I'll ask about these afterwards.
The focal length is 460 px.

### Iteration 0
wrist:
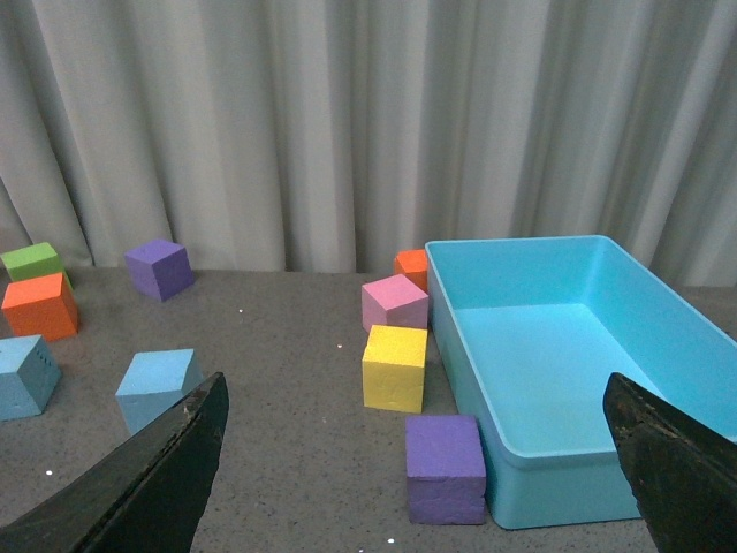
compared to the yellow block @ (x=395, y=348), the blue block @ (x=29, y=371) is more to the left in this shot.

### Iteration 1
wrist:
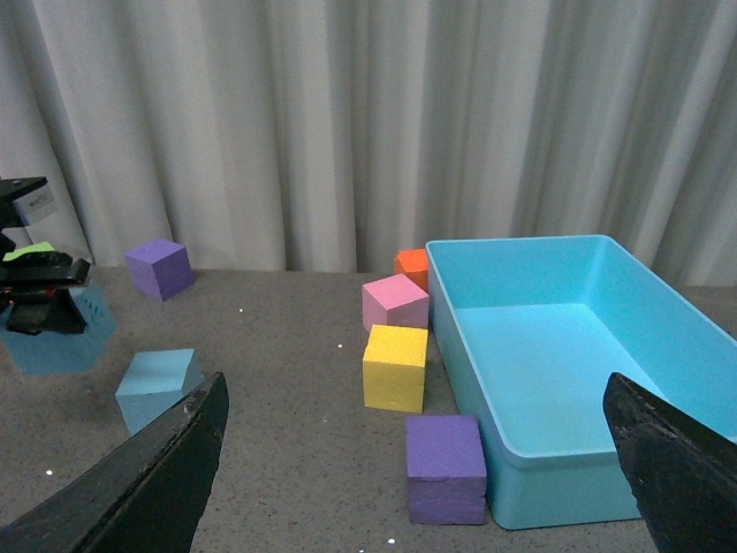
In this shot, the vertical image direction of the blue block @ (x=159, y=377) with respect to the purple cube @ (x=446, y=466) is up.
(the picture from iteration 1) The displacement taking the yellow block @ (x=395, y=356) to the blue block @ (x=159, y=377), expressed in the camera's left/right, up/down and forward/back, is 22 cm to the left, 2 cm down and 2 cm back.
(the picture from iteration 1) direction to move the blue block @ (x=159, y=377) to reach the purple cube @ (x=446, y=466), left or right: right
